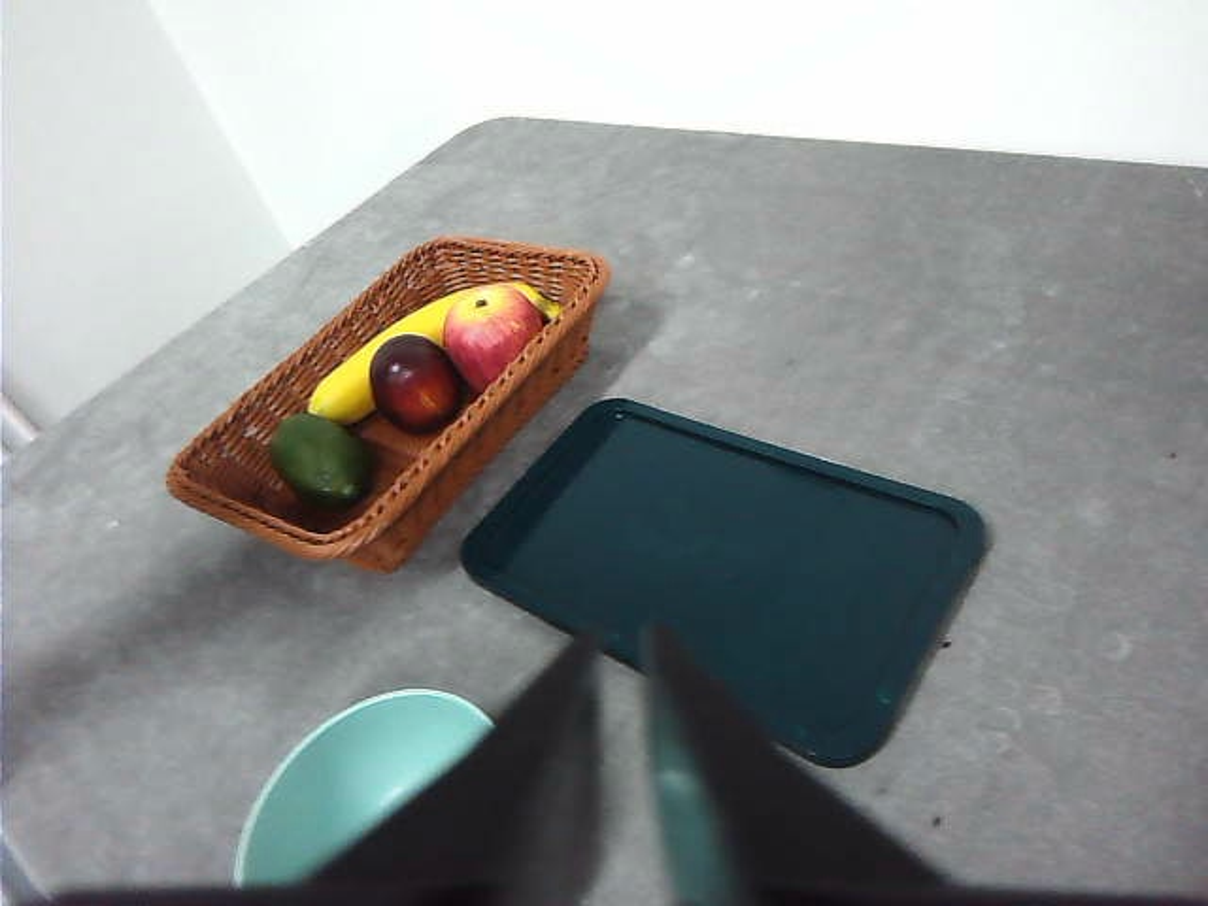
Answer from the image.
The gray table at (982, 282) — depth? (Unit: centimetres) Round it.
60 centimetres
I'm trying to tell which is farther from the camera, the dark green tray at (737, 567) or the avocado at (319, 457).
the avocado
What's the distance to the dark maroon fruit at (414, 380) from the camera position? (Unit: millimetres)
572 millimetres
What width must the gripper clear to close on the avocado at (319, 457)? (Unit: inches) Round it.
2 inches
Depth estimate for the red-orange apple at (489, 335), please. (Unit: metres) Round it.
0.57 metres
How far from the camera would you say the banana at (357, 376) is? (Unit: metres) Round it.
0.61 metres
